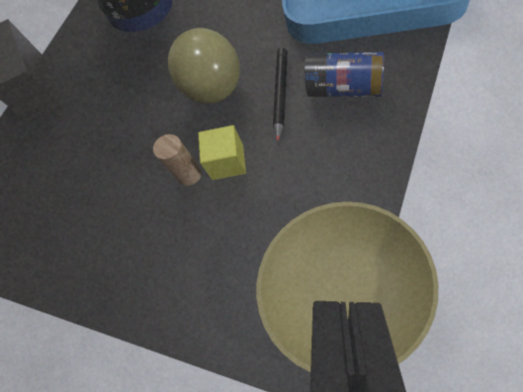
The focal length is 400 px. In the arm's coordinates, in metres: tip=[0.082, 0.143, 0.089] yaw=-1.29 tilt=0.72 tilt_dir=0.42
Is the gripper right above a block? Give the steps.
Block: at (221, 152)
Where the gripper would land, going straight down: (354, 361)
Offset right in the picture ≈ -0.097 m
Offset up in the picture ≈ 0.146 m
Picture right, in the arm's axes = (cos(yaw), sin(yaw)) = (cos(-1.29), sin(-1.29)) = (0.277, -0.961)
Picture up, in the arm's axes = (-sin(yaw), cos(yaw)) = (0.961, 0.277)
Move = offset right × picture right + offset up × picture up = -0.097 × (0.277, -0.961) + 0.146 × (0.961, 0.277) = (0.113, 0.134) m
Target = tip + move = (0.082, 0.143) + (0.113, 0.134) = (0.195, 0.277) m
Distance to move = √(0.113² + 0.134²) = 0.175 m
Lined up (within 0.02 m)? 0.175 ≥ 0.02, so no
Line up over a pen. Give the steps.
Pen: at (280, 90)
Where the gripper would land, going straight down: (354, 361)
Offset right in the picture ≈ -0.062 m
Offset up in the picture ≈ 0.216 m
Picture right, in the arm's axes = (cos(yaw), sin(yaw)) = (cos(-1.29), sin(-1.29)) = (0.277, -0.961)
Picture up, in the arm's axes = (-sin(yaw), cos(yaw)) = (0.961, 0.277)
Move = offset right × picture right + offset up × picture up = -0.062 × (0.277, -0.961) + 0.216 × (0.961, 0.277) = (0.190, 0.119) m
Target = tip + move = (0.082, 0.143) + (0.190, 0.119) = (0.272, 0.262) m
Distance to move = √(0.190² + 0.119²) = 0.224 m
Already lined up (within 0.02 m)? 0.224 ≥ 0.02, so no
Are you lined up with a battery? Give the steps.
Battery: at (344, 74)
Where the gripper would land, going straight down: (354, 361)
Offset right in the picture ≈ -0.006 m
Offset up in the picture ≈ 0.212 m
Picture right, in the arm's axes = (cos(yaw), sin(yaw)) = (cos(-1.29), sin(-1.29)) = (0.277, -0.961)
Picture up, in the arm's axes = (-sin(yaw), cos(yaw)) = (0.961, 0.277)
Move = offset right × picture right + offset up × picture up = -0.006 × (0.277, -0.961) + 0.212 × (0.961, 0.277) = (0.202, 0.064) m
Target = tip + move = (0.082, 0.143) + (0.202, 0.064) = (0.284, 0.207) m
Distance to move = √(0.202² + 0.064²) = 0.212 m
Lined up (within 0.02 m)? 0.212 ≥ 0.02, so no
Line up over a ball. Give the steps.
Ball: at (204, 65)
Where the gripper would land, going straight down: (354, 361)
Offset right in the picture ≈ -0.112 m
Offset up in the picture ≈ 0.210 m
Picture right, in the arm's axes = (cos(yaw), sin(yaw)) = (cos(-1.29), sin(-1.29)) = (0.277, -0.961)
Picture up, in the arm's axes = (-sin(yaw), cos(yaw)) = (0.961, 0.277)
Move = offset right × picture right + offset up × picture up = -0.112 × (0.277, -0.961) + 0.210 × (0.961, 0.277) = (0.171, 0.166) m
Target = tip + move = (0.082, 0.143) + (0.171, 0.166) = (0.253, 0.309) m
Distance to move = √(0.171² + 0.166²) = 0.238 m
Already lined up (within 0.02 m)? 0.238 ≥ 0.02, so no
